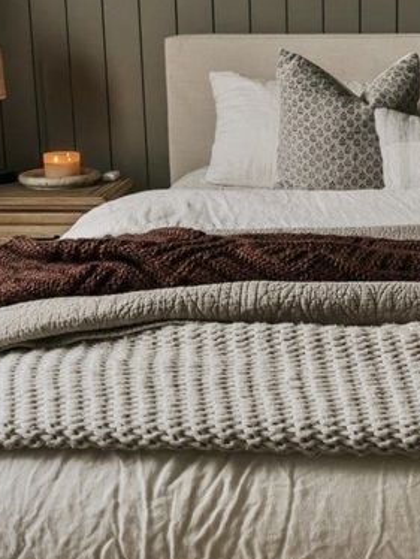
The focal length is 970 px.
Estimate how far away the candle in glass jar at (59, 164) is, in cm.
295.1
